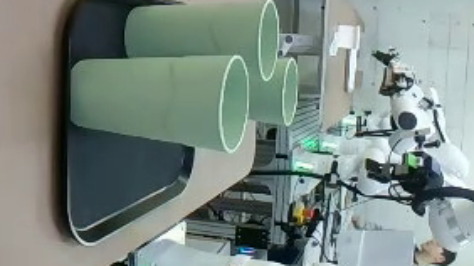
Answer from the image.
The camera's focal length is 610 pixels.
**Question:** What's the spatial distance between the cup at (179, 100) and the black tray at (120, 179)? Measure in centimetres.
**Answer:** Approximately 20.6 centimetres

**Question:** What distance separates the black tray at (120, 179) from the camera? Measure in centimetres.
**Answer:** Approximately 68.9 centimetres

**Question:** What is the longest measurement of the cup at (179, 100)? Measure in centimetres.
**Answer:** Approximately 16.6 centimetres

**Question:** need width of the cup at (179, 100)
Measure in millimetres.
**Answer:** Approximately 73 millimetres

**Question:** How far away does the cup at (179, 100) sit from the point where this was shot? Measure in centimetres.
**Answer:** Approximately 51.5 centimetres

